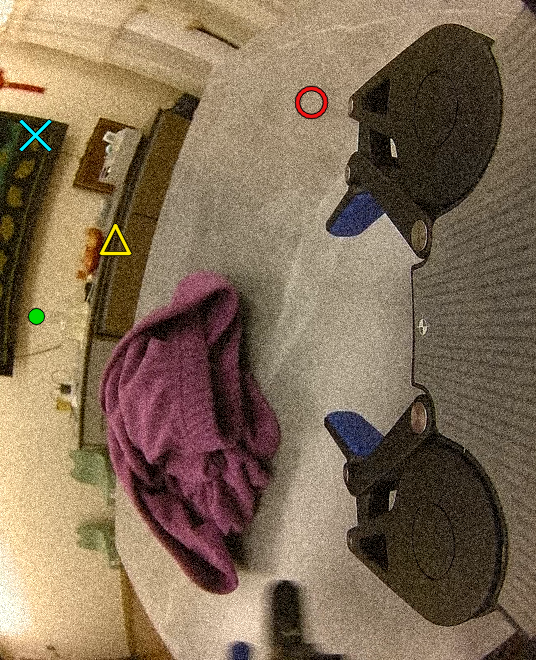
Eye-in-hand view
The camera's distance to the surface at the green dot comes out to 135.0 cm.
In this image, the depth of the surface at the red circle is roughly 23.6 cm.
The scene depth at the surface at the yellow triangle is 124.0 cm.
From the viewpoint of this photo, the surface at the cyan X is 104.4 cm away.
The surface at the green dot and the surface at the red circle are 171.0 cm apart.
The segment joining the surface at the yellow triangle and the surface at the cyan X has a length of 82.1 cm.
